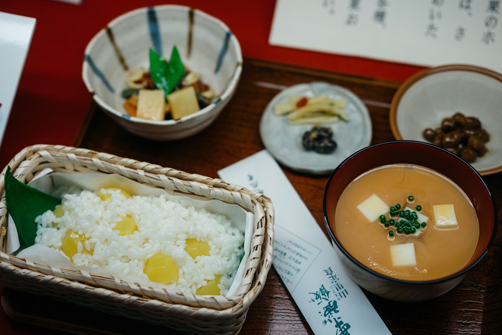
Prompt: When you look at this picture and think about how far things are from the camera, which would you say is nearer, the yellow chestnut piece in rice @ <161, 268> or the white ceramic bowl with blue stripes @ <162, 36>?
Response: the yellow chestnut piece in rice

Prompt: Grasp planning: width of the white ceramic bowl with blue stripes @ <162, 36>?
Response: 5.4 inches

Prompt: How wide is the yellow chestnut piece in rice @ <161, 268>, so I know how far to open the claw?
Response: 1.0 inches

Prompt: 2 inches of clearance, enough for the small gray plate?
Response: no

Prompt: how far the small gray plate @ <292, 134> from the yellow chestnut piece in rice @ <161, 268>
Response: 6.8 inches

